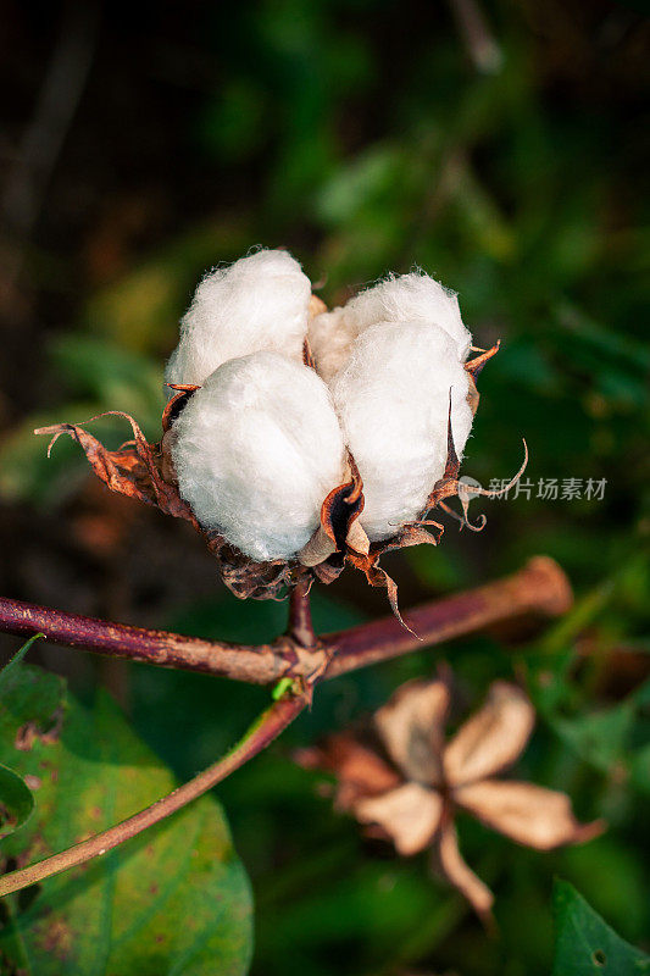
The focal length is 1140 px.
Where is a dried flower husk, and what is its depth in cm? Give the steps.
Pixel: (446, 778)
Opposite edges: (303, 749), (603, 830)
Apparent size = √((603 − 303)² + (830 − 749)²) = 311 px
Real size ≈ 7.0 cm
Distance = focal length × real size / apparent size = 1140 × 7.0 / 311 = 25.7 cm
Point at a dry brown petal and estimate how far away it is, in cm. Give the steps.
Pixel: (526, 813)
Opposite edges: (455, 791), (601, 832)
Apparent size = √((601 − 455)² + (832 − 791)²) = 152 px
Real size ≈ 3.4 cm
Distance = focal length × real size / apparent size = 1140 × 3.4 / 152 = 25.5 cm
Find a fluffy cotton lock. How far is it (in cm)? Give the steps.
Pixel: (401, 416)
Opposite edges: (389, 536), (409, 323)
Apparent size = √((409 − 389)² + (536 − 323)²) = 214 px
Real size ≈ 3.3 cm
Distance = focal length × real size / apparent size = 1140 × 3.3 / 214 = 17.6 cm
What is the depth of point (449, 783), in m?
0.252
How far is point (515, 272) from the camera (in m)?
0.366
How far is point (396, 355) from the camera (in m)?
0.177
